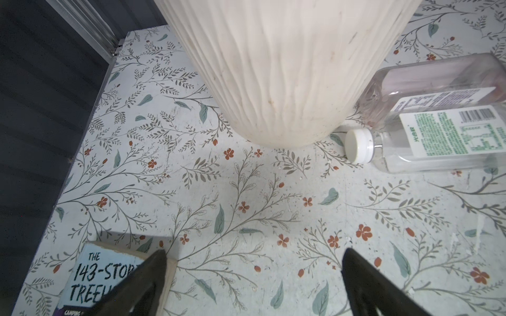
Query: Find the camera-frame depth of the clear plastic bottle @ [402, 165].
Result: 197 millimeters.
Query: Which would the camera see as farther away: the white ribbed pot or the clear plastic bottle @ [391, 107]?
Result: The clear plastic bottle.
